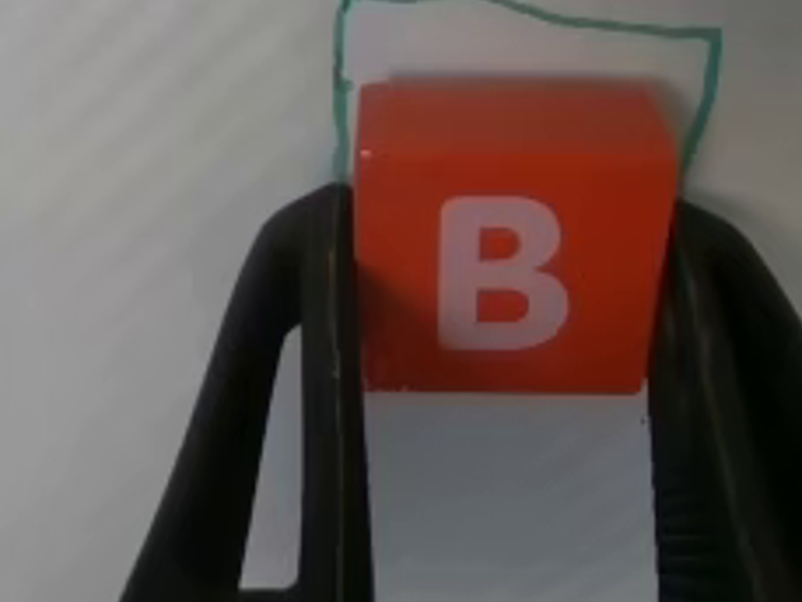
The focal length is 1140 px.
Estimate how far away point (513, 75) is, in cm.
12.0
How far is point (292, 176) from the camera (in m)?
0.127
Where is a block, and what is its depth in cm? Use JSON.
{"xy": [513, 169], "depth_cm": 10.4}
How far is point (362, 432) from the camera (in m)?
0.095
